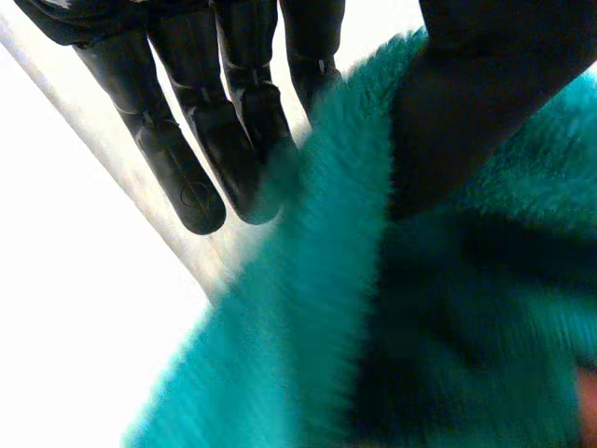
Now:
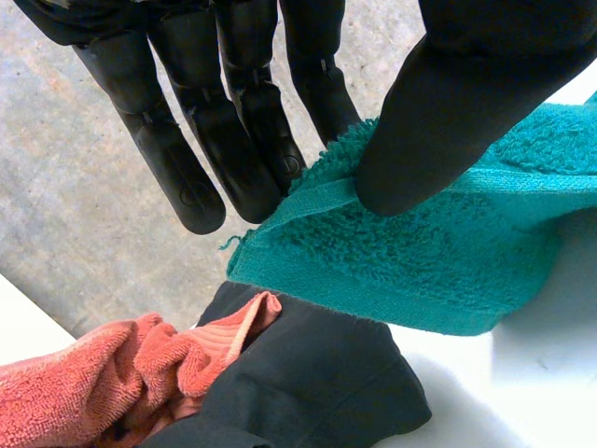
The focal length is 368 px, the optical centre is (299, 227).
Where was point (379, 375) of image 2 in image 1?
out of view
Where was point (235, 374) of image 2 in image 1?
out of view
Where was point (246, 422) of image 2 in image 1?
out of view
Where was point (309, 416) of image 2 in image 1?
out of view
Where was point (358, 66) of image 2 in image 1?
out of view
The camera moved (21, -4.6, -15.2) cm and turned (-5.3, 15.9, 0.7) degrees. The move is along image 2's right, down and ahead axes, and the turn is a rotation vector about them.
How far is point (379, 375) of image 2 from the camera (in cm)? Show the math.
Same point in image 1: out of view, so can't triangulate
Depth by eye: about 21.4 cm
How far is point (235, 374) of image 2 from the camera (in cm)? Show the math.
Same point in image 1: out of view, so can't triangulate
Depth by eye: about 22.4 cm
